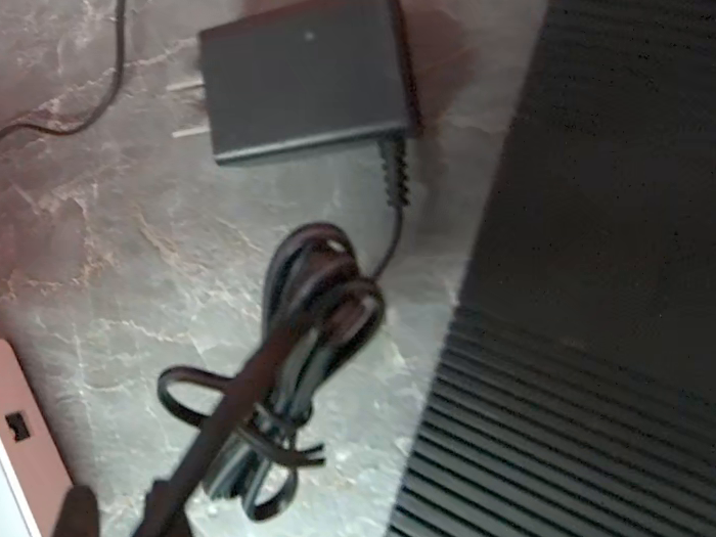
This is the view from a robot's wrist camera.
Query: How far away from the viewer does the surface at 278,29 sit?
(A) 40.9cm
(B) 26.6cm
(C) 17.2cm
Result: (C) 17.2cm
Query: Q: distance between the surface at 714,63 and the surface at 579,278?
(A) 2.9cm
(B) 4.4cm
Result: (B) 4.4cm
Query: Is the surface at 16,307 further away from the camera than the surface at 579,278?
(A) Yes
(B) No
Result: (A) Yes
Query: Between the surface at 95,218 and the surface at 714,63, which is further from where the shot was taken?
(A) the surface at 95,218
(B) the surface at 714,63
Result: (A) the surface at 95,218
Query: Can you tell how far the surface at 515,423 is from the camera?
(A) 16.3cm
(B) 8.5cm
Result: (A) 16.3cm
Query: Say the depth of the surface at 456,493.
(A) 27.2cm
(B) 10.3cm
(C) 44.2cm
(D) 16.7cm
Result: (D) 16.7cm
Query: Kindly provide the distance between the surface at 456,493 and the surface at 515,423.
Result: 1.8cm.
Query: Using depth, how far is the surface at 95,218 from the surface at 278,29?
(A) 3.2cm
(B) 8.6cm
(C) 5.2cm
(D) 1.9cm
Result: (B) 8.6cm
